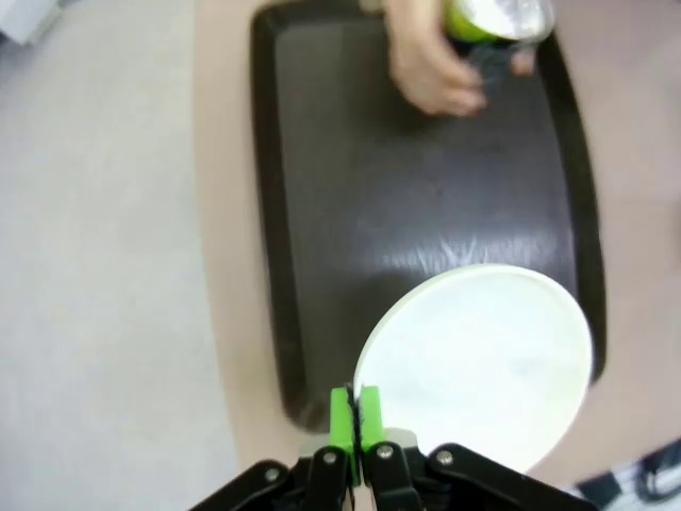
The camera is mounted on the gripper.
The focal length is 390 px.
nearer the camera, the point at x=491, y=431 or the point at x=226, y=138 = The point at x=491, y=431.
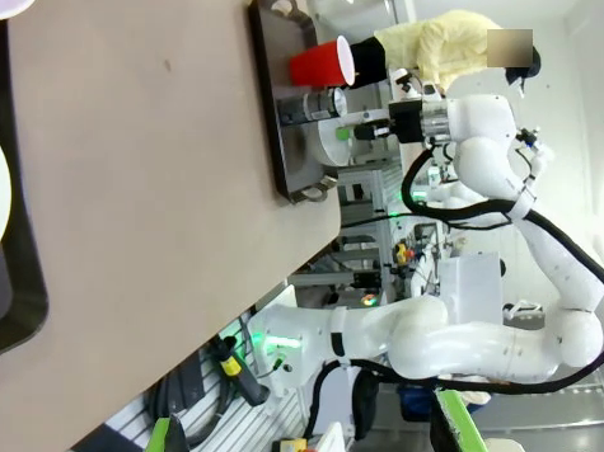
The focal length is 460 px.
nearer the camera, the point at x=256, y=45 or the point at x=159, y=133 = The point at x=159, y=133.
